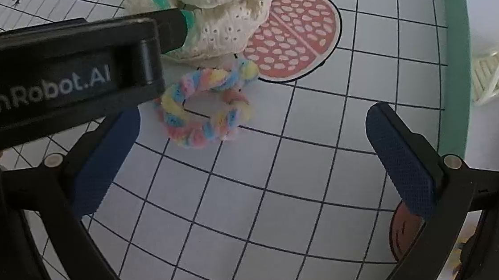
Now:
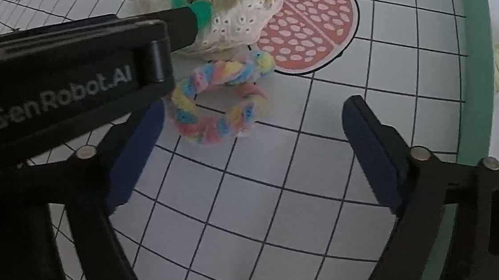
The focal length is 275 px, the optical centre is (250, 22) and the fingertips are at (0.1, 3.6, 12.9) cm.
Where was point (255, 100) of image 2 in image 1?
[239, 106]
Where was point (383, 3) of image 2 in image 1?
[365, 14]
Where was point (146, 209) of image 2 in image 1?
[136, 208]
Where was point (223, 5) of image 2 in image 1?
[212, 15]
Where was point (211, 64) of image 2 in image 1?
[199, 71]
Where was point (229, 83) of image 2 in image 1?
[215, 89]
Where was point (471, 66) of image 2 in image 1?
[450, 75]
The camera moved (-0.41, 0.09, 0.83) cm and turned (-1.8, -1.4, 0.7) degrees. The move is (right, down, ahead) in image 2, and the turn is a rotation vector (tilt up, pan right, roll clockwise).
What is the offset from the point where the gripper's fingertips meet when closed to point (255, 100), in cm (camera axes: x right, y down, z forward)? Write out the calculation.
In image 1: (239, 106)
Lens distortion: small
With the camera's turn undone = (239, 106) rotated by (1.8, 1.4, -0.7) degrees = (247, 97)
Shift in x = 247 − 255 = -8 px, too small to triangulate
Depth by eye ≈ 11.3 cm
Right of the camera = (x − centre x) × depth ÷ focal length = (255 − 250) × 11.3 ÷ 275 = 0.2 cm
Down from the camera = (y − centre y) × depth ÷ focal length = (100 − 22) × 11.3 ÷ 275 = 3.2 cm
Offset = (right, down, depth) − fingertips = (0.2, 3.2, 11.3) − (0.1, 3.6, 12.9) = (0.1, -0.4, -1.6) cm
Between the fingers? yes
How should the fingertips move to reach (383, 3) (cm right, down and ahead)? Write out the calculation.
In image 1: (365, 14)
Lens distortion: too large to triangulate
Depth by eye ≈ 15.7 cm
Right of the camera ≈ 8.3 cm
Down from the camera ≈ -1.2 cm
Offset = (right, down, depth) − fingertips = (8.3, -1.2, 15.7) − (0.1, 3.6, 12.9) = (8.2, -4.8, 2.8) cm
Between the fingers? no
